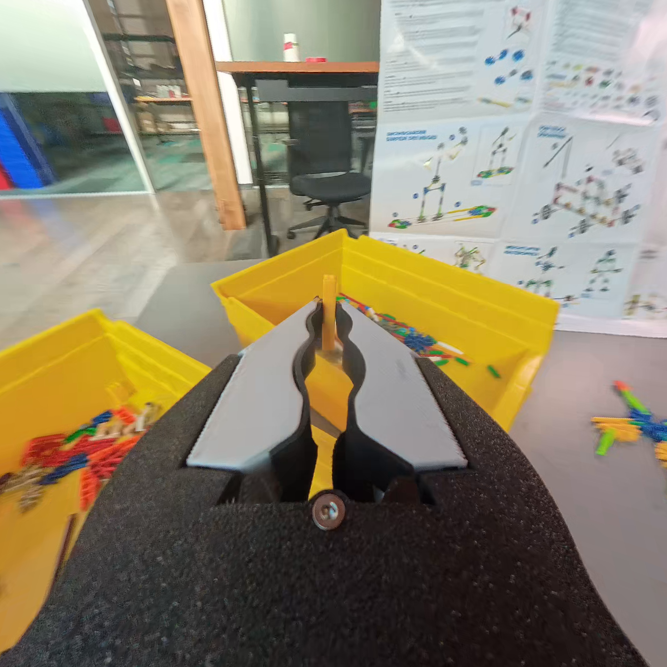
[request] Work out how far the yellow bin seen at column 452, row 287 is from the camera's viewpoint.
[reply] 33.4 cm.
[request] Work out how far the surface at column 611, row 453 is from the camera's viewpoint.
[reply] 26.7 cm.
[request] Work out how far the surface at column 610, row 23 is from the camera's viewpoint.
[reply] 32.7 cm.
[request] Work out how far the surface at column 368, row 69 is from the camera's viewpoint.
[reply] 125.2 cm.
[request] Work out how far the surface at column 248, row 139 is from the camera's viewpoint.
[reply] 326.3 cm.
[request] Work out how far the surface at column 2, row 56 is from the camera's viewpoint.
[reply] 250.8 cm.
